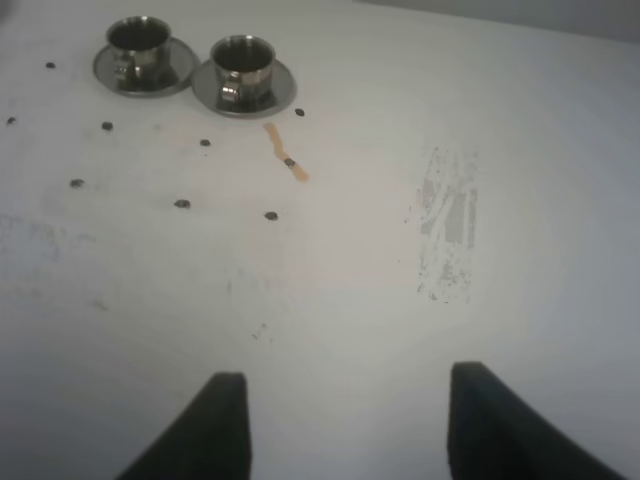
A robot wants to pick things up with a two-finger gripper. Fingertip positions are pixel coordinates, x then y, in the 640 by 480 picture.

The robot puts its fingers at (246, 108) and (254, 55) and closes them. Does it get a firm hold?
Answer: Yes

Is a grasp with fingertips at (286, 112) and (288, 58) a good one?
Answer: No

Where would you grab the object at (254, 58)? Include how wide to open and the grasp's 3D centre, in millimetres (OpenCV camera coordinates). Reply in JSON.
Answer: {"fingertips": [[200, 80], [285, 80]], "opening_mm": 80, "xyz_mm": [-75, -153, 584]}

